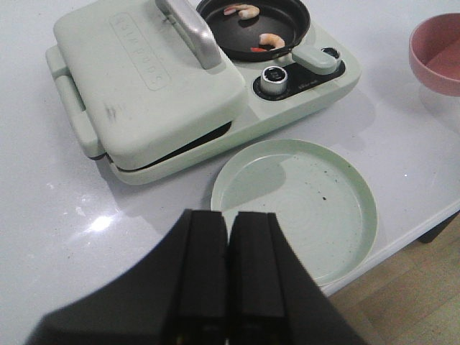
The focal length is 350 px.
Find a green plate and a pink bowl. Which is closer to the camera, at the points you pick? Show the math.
Green plate: pixel (320, 198), depth ~ 41.9 cm
Pink bowl: pixel (435, 39), depth ~ 54.7 cm
Compare the depths: 41.9 < 54.7
Answer: green plate
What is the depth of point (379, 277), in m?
1.126
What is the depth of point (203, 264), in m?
0.087
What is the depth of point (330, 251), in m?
0.380
